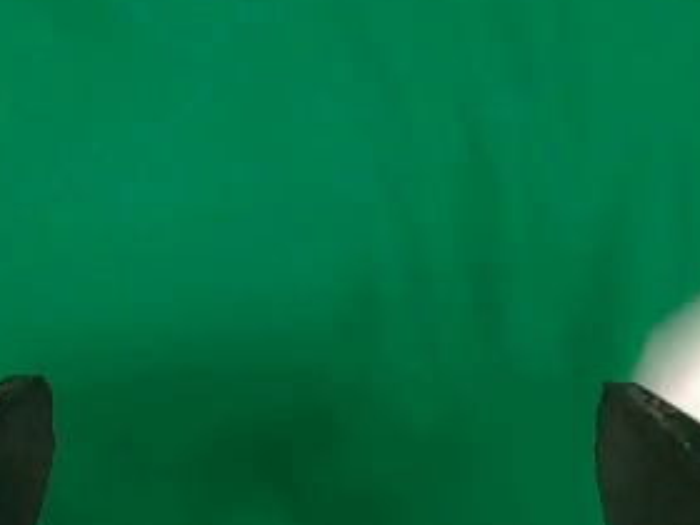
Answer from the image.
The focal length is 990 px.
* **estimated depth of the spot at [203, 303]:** 0.291 m
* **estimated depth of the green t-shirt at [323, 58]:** 0.286 m
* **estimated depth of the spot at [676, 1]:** 0.296 m
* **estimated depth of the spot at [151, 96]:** 0.284 m
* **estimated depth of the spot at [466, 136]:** 0.293 m
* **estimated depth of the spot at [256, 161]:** 0.287 m
